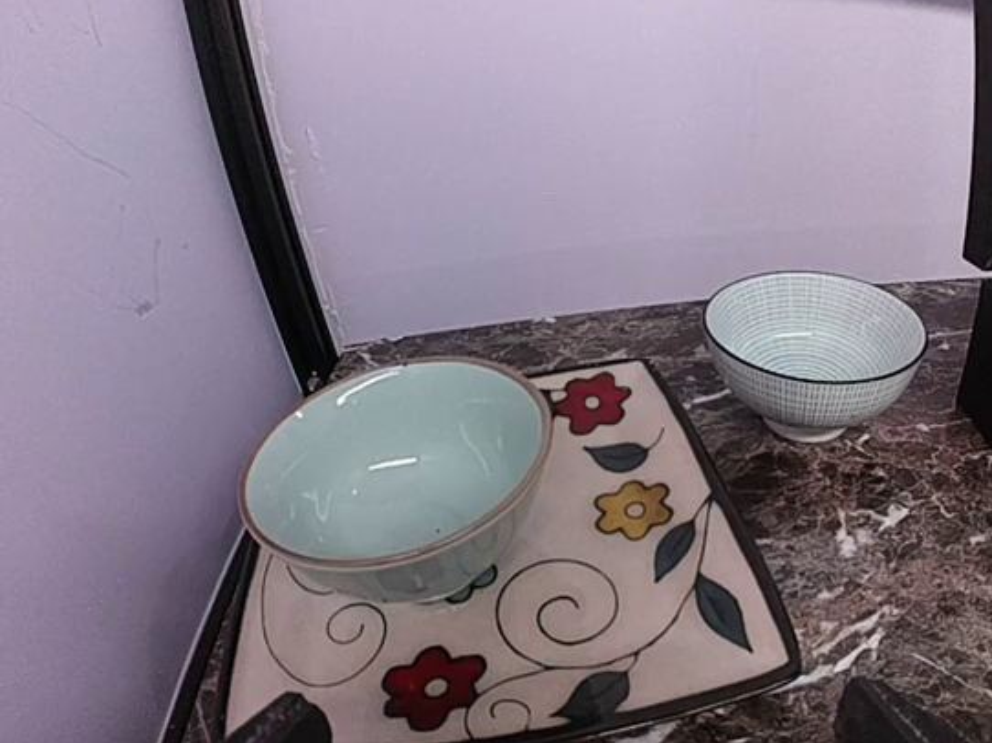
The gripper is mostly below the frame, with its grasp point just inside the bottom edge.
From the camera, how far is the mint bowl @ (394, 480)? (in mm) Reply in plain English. The camera is 259 mm from the mint bowl @ (394, 480).
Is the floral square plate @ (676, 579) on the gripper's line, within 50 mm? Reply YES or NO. NO
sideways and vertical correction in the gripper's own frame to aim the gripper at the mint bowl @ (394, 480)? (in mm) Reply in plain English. The in-plane displacement from the gripper axis to the mint bowl @ (394, 480) amounts to 78 mm left and 50 mm down.
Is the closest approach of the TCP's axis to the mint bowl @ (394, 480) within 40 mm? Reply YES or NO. NO
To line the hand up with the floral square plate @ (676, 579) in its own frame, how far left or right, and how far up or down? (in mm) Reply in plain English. Aligning the claw with the floral square plate @ (676, 579) in the gripper frame takes 37 mm right and 70 mm down.
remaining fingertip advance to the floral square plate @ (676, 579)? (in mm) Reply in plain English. Approx. 121 mm.
